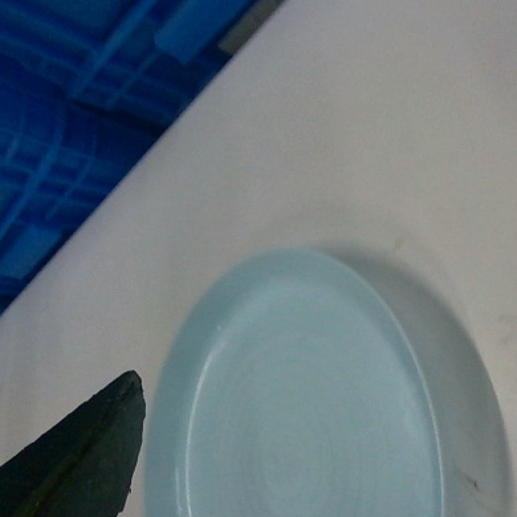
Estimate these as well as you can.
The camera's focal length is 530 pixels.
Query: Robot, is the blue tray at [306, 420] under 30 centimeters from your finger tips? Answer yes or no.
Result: yes
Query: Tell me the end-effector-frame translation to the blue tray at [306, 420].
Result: left 1.4 centimeters, down 9.9 centimeters and forward 8.9 centimeters
